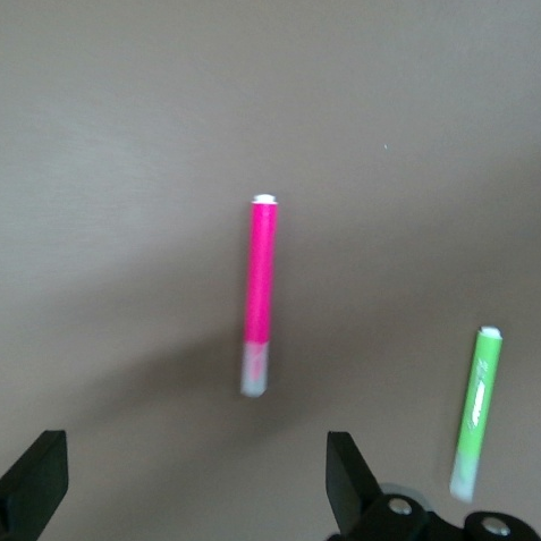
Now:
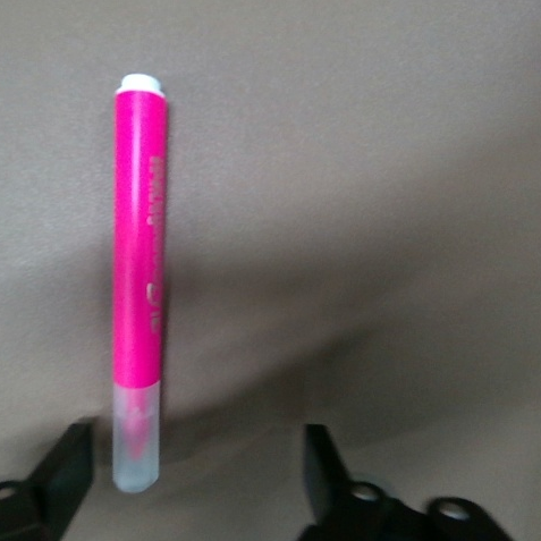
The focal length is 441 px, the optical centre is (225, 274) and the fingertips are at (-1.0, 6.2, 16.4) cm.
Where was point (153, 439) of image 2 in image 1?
[264, 371]
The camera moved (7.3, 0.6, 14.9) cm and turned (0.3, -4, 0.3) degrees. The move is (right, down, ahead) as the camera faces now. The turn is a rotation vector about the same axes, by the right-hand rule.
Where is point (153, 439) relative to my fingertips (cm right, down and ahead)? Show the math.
Same point in image 1: (264, 371)
Lens distortion: small
Without the rotation = (264, 371) rotated by (-0.3, 4, -0.3) degrees = (296, 374)
Disparity in x = 296 - 153 = 143 px
Pixels from centre = 296 - 225 = 71 px
Depth = (focal length · move right - pixels from centre · move ahead) / disparity = (441 · 7.3 - 71 · 14.9) / 143 = (3219.3 - 1057.9) / 143 = 2161.4 / 143 = 15.1 cm
Right of the camera = (x - centre x) · depth / focal length = (153 - 225) · 15.1 / 441 = -2.5 cm
Down from the camera = (y - centre y) · depth / focal length = (439 - 274) · 15.1 / 441 = 5.6 cm
Offset = (right, down, depth) - fingertips = (-2.5, 5.6, 15.1) - (-1.0, 6.2, 16.4) = (-1.5, -0.6, -1.3) cm
If I closed now, would that point be between the fingertips? yes
